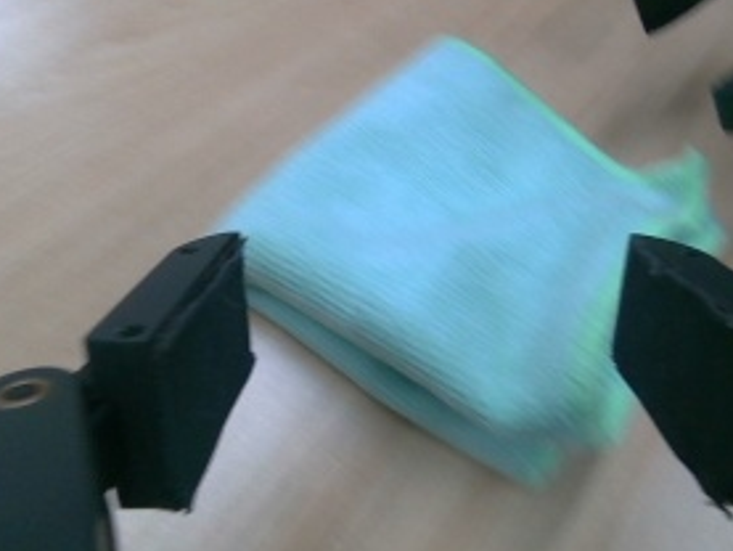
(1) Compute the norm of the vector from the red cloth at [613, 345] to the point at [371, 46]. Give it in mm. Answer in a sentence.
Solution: I can't tell, because I don't see any red cloth.
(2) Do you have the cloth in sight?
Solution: Yes
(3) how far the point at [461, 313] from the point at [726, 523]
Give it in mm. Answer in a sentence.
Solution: The distance of the point at [461, 313] from the point at [726, 523] is about 102 millimeters.
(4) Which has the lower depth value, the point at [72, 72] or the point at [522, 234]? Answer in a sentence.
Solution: The nearer to the camera, of the point at [72, 72] and the point at [522, 234], is the point at [522, 234].
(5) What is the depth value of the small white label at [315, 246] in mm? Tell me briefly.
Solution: I can't see the small white label here.
